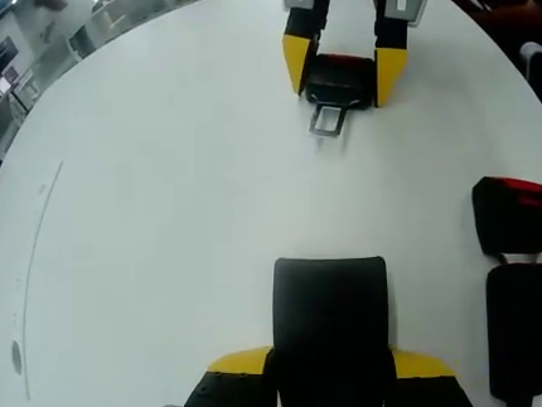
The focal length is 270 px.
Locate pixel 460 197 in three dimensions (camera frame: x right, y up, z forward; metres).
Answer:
(0.117, 0.006, 0.136)

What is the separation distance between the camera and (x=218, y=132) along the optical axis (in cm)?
20.2

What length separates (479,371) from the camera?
0.288 feet

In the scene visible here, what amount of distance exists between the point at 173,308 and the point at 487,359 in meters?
0.183

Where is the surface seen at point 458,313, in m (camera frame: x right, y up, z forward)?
(0.097, -0.058, 0.107)

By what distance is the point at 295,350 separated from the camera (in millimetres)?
89

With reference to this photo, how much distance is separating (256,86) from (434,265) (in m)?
0.198

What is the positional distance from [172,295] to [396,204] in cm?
14.6

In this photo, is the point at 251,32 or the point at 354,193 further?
the point at 251,32

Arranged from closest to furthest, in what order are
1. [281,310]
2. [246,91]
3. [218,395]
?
[218,395]
[281,310]
[246,91]

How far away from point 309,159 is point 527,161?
0.575ft

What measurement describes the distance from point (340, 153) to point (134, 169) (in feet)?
0.553

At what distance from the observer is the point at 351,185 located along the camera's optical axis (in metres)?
0.156

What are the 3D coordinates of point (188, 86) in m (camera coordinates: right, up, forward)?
(-0.089, 0.119, 0.248)

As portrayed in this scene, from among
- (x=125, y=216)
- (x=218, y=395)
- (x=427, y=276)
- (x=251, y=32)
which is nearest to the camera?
(x=218, y=395)

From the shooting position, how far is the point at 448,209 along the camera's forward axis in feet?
0.443

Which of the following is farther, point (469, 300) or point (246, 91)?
point (246, 91)

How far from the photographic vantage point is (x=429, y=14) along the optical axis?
0.869ft

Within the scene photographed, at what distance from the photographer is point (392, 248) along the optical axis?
13.3cm

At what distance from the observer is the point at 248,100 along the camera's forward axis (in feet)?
0.701

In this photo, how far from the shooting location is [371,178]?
15.6 centimetres

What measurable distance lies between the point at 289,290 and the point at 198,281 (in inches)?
2.80

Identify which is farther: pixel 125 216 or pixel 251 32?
pixel 251 32
